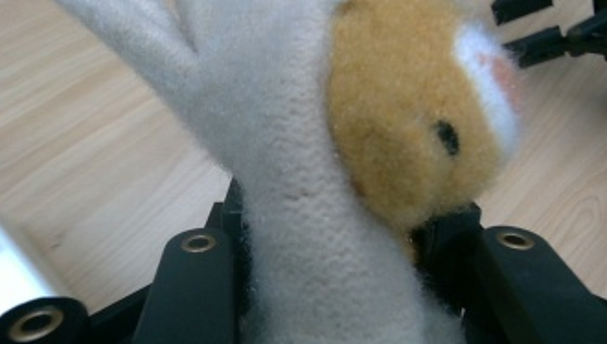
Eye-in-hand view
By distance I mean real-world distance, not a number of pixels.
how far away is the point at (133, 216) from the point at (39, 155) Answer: I'd say 8.6 cm.
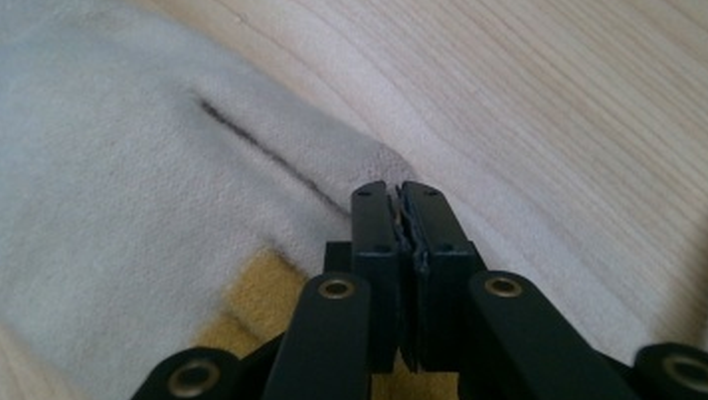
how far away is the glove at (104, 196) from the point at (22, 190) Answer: I'd say 1.7 cm.
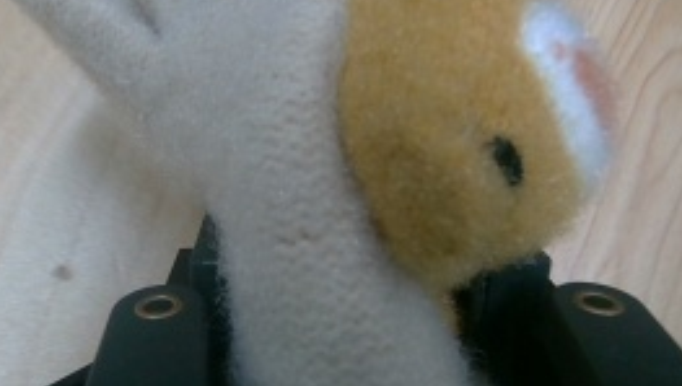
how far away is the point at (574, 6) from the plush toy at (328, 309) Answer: I'd say 13.5 cm.
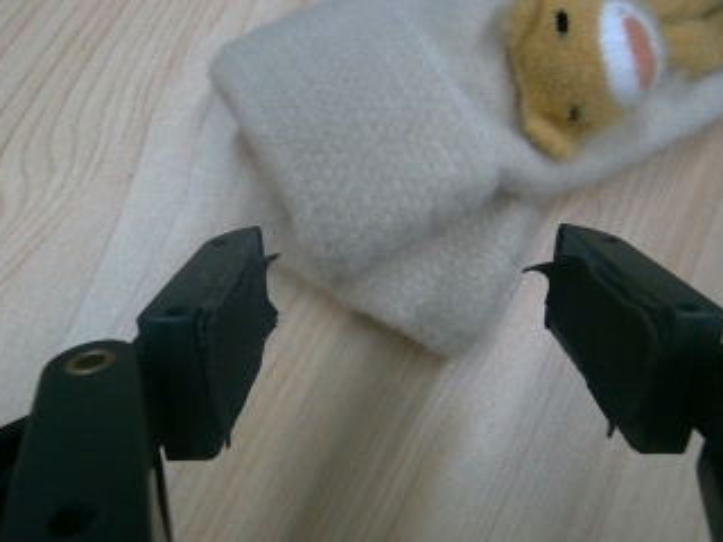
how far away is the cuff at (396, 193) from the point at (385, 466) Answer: I'd say 7.4 cm.
